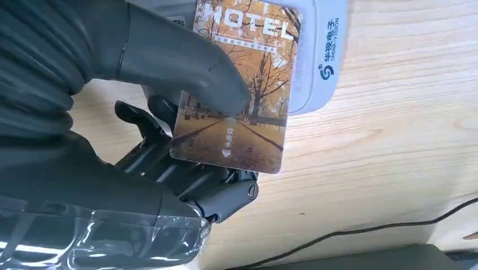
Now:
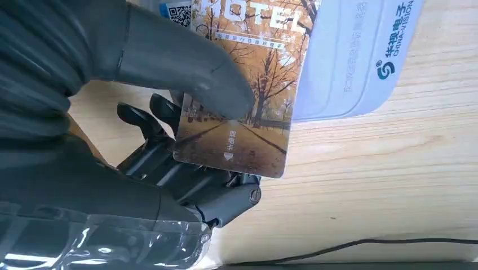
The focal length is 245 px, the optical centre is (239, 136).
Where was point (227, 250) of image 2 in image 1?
[209, 258]
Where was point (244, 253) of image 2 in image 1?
[223, 260]
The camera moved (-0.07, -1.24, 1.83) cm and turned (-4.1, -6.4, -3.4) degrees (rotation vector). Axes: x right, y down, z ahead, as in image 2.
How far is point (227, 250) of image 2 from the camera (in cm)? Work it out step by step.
Same point in image 1: (209, 258)
Lens distortion: small
Corrected for the turn = (209, 258) rotated by (4.1, 6.4, 3.4) degrees = (231, 235)
Parallax in y = 235 - 250 = -15 px
Pixels from centre = 235 - 136 = 99 px
Depth = (focal length * move down - pixels from centre * move ahead) / parallax = (245 * (-1.24) - 99 * 1.83) / (-15) = (-303.8 - 181.17) / (-15) = -484.97 / (-15) = 32.3 cm
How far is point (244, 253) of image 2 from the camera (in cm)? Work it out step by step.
Same point in image 1: (223, 260)
Lens distortion: small
Corrected for the turn = (223, 260) rotated by (4.1, 6.4, 3.4) degrees = (244, 238)
Parallax in y = 238 - 253 = -15 px
Pixels from centre = 238 - 136 = 102 px
Depth = (focal length * move down - pixels from centre * move ahead) / parallax = (245 * (-1.24) - 102 * 1.83) / (-15) = (-303.8 - 186.66) / (-15) = -490.46 / (-15) = 32.7 cm
